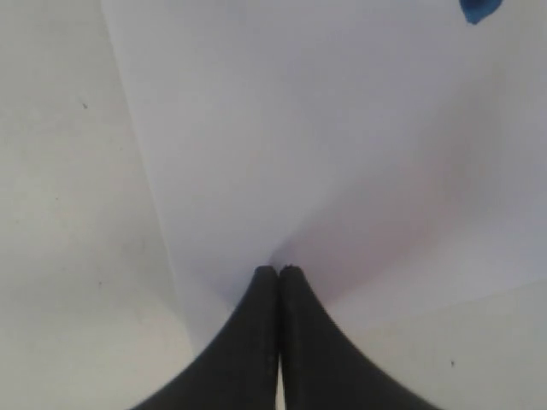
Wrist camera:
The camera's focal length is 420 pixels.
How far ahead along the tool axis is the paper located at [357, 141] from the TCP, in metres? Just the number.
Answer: 0.020
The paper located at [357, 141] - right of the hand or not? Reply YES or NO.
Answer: YES.
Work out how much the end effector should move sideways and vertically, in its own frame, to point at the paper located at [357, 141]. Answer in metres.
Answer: 0.024 right and 0.041 up
